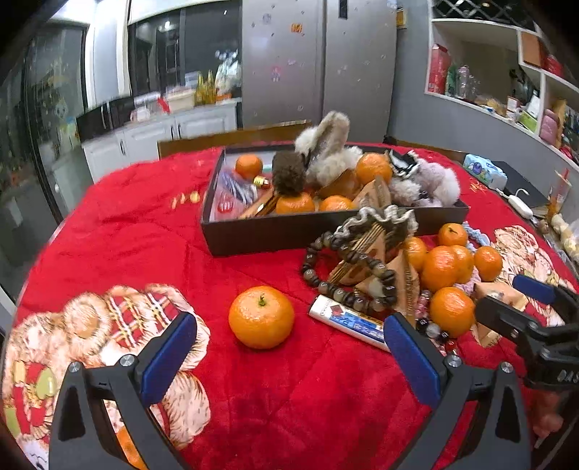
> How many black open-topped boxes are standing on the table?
One box
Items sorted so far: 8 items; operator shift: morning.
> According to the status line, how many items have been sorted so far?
So far, 8 items have been sorted.
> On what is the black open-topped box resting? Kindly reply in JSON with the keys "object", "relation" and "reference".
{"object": "black open-topped box", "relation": "on", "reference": "table with a red cloth"}
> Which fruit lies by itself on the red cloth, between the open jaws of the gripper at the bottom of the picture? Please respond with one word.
Mandarin
> Camera-to-dark box located at 253,235 range (centimeters)? Number only.
18.9
